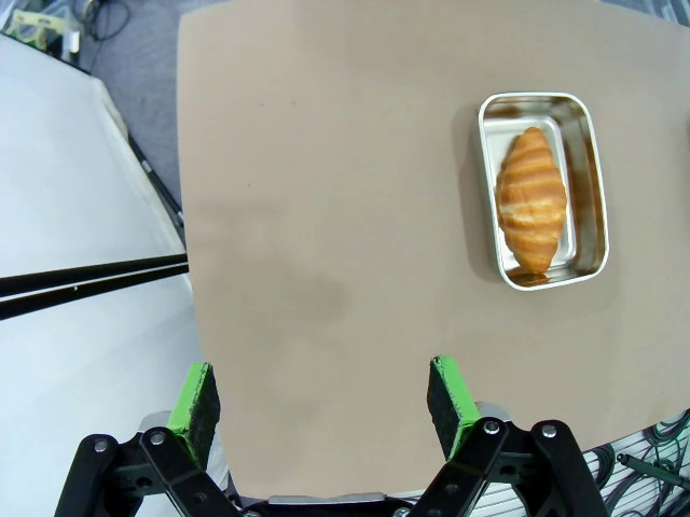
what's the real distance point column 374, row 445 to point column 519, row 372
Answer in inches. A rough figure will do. 7 inches
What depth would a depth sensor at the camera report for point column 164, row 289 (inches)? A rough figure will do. 46 inches
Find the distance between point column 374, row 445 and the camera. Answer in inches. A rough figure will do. 17 inches
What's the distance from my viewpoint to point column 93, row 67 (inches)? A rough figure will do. 50 inches
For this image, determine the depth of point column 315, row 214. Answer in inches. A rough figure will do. 16 inches
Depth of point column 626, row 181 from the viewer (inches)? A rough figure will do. 15 inches
